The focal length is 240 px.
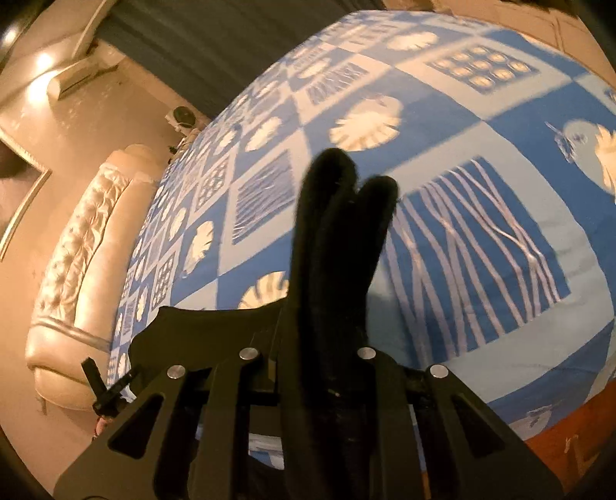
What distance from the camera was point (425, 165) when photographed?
221 mm

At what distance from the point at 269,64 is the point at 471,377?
3.066 m

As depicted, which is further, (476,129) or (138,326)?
(138,326)

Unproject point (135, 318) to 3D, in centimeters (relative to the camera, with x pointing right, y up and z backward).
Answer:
(-67.9, -27.6, -71.7)

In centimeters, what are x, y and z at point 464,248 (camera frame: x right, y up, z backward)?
(13.0, 0.0, -16.7)

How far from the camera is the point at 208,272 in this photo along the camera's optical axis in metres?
0.424

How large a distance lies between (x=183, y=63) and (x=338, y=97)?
9.482ft

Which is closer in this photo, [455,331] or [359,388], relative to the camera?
[359,388]

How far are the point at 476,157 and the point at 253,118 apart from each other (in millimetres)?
722

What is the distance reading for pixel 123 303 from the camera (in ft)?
3.086

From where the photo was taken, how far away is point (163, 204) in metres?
1.168

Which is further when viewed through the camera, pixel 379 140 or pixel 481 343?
pixel 379 140

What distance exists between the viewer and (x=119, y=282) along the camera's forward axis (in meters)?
1.063

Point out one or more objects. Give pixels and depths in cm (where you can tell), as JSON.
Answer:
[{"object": "pants", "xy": [339, 230], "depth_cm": 11.4}, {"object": "garment", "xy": [200, 327]}, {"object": "beige tufted headboard", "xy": [77, 269]}, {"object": "bedspread", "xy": [481, 127], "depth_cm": 18.8}]

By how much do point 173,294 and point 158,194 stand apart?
4.248 ft

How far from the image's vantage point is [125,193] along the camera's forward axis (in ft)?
4.310

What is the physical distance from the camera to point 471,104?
0.203m

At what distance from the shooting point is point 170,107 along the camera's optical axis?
7.436 ft
